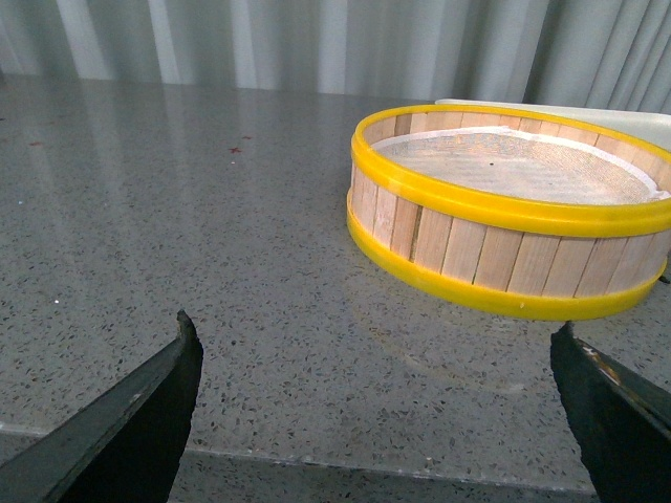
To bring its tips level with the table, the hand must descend 7.3 centimetres.
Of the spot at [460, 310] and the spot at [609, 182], the spot at [460, 310] is lower.
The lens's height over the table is 14.4 centimetres.
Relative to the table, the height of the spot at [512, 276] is 2.5 centimetres.
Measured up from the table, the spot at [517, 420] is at 0.0 centimetres.
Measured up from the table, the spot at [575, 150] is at 4.2 centimetres.
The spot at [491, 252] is 3.6 centimetres above the table.
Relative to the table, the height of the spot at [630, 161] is 4.8 centimetres.
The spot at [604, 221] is 6.0 centimetres above the table.
